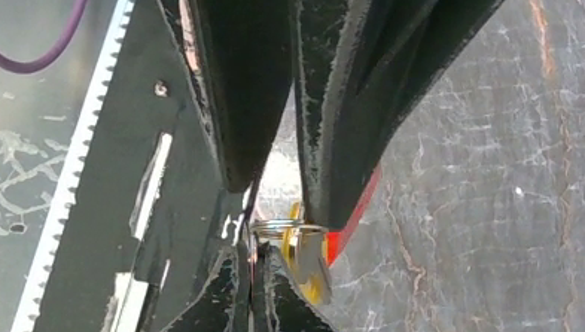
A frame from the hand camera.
(1) What's the camera's distance to point (x=575, y=104)? No need to be exact. Tell me briefly.
Solution: Estimated at 42 cm.
(2) How far away from the viewer does point (x=389, y=273) sit? No need to be exact. Tell me briefly.
Solution: Roughly 40 cm from the viewpoint.
(3) What is the distance between the camera and point (x=33, y=115)? No need to be exact. Tell me briefly.
Solution: Roughly 44 cm from the viewpoint.
(4) What's the distance between point (x=435, y=151) and point (x=198, y=186)? No need to be exact. Tell me briefly.
Solution: Close to 15 cm.
